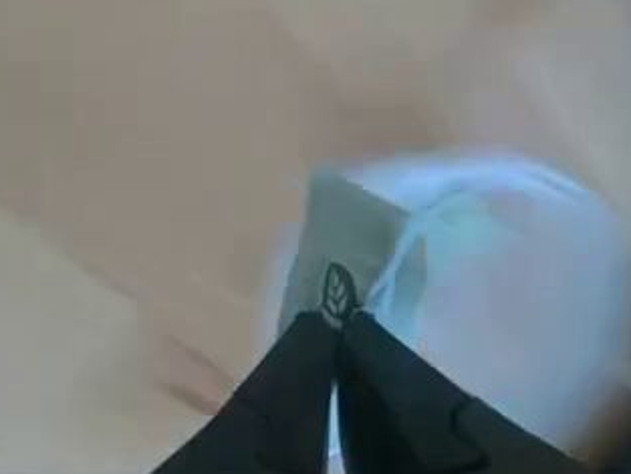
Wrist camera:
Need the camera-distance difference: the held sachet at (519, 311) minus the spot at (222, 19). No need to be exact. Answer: ~9 centimetres.
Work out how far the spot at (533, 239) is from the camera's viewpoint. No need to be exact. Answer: ~26 centimetres.
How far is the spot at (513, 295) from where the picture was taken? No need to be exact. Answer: ~27 centimetres.
